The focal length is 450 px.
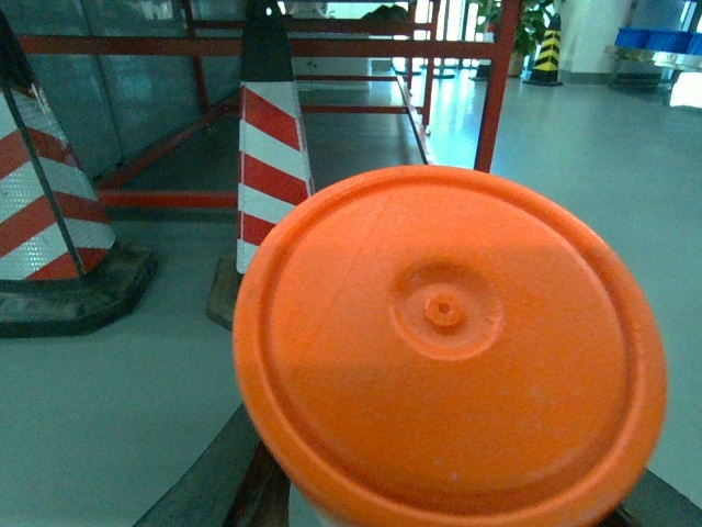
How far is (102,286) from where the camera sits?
3.414 feet

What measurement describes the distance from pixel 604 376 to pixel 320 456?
42 mm

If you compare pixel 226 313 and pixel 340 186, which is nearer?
pixel 340 186

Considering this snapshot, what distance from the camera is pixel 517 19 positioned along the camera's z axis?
104.1 cm

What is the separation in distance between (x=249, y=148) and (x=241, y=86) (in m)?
0.122

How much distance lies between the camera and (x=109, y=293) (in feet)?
3.370

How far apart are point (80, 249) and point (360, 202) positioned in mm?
1134

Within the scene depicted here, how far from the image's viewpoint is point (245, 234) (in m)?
0.997

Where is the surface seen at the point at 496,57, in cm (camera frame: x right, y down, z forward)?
(33.8, -53.7, 108.9)

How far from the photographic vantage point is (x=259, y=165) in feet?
3.080

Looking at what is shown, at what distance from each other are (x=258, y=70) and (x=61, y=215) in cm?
53.0

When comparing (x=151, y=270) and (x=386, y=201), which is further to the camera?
(x=151, y=270)

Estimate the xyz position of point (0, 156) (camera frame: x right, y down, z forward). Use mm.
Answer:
(-716, -234, 876)

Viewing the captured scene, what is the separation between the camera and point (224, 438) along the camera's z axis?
0.072 metres

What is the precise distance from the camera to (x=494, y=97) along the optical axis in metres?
1.149

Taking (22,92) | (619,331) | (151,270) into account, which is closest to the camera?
(619,331)

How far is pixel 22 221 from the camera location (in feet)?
3.054

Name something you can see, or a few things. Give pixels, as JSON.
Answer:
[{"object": "orange lid", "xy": [448, 345]}]
